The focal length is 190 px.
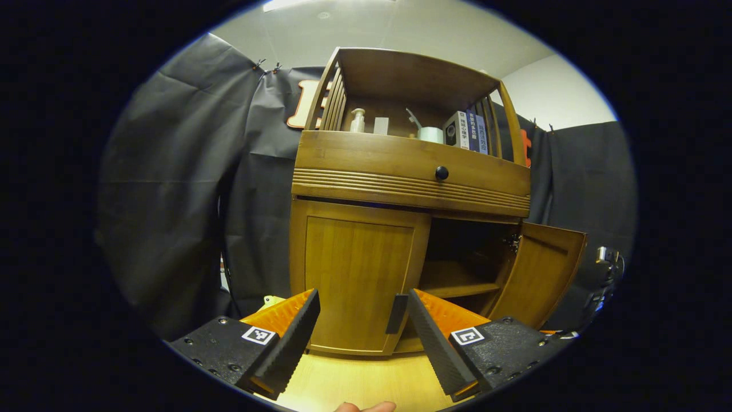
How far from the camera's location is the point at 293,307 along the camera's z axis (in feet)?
0.349

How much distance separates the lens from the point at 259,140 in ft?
1.983

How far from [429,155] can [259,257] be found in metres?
0.735

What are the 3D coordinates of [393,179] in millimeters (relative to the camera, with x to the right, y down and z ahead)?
(48, -56, 308)

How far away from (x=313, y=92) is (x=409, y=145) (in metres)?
0.673

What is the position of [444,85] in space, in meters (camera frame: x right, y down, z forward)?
(0.289, -0.510, 0.476)

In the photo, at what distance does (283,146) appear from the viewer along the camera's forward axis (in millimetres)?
664

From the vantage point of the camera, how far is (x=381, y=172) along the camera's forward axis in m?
0.308

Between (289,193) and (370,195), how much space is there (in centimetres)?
51.5

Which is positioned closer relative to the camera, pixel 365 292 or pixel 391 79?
pixel 365 292

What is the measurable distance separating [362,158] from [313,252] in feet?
0.709

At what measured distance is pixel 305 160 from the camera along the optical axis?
30.8 centimetres

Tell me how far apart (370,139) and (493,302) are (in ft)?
1.841

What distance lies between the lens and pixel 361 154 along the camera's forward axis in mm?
309

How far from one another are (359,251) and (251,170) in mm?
567

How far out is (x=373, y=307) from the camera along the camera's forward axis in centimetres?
33.7

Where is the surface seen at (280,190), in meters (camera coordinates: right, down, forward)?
(-0.344, -0.084, 0.682)

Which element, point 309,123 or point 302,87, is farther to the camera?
point 302,87

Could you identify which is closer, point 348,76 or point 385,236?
point 385,236

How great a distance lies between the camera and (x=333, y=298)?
0.333 metres

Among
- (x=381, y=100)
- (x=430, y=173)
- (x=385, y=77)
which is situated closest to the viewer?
(x=430, y=173)

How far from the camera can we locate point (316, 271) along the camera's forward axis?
328 mm

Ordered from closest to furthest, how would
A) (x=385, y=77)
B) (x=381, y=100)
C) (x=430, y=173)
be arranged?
(x=430, y=173)
(x=385, y=77)
(x=381, y=100)
